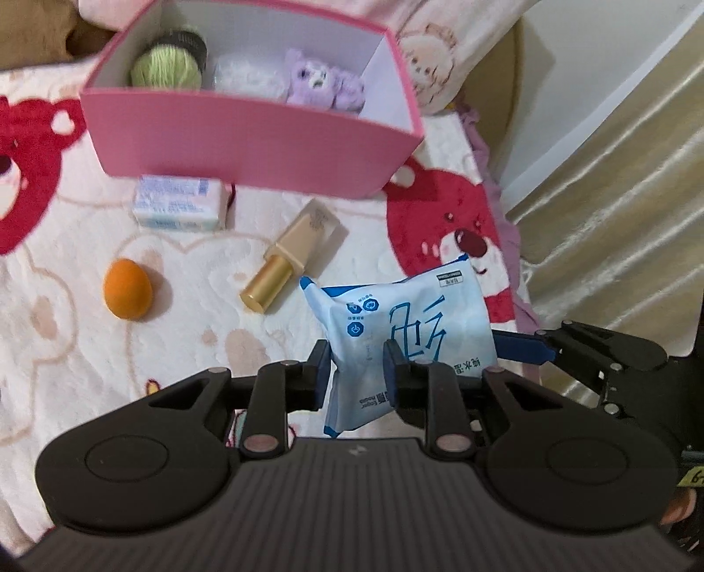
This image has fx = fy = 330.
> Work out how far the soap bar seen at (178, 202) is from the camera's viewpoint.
The distance from the camera to the soap bar seen at (178, 202) comes out to 24.6 centimeters.
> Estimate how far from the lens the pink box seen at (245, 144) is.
The pink box seen at (245, 144) appears at a camera distance of 24.2 centimeters.
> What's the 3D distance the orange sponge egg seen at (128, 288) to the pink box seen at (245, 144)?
From the orange sponge egg seen at (128, 288) to the pink box seen at (245, 144) it is 14.5 centimeters.
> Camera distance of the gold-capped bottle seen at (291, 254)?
Looking through the camera, the gold-capped bottle seen at (291, 254) is about 26.5 centimeters away.
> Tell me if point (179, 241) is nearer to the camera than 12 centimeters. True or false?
false
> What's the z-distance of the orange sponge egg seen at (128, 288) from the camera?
The depth at the orange sponge egg seen at (128, 288) is 19.8 centimeters.
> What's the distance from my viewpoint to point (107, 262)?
The distance from the camera to point (107, 262) comes out to 21.8 centimeters.
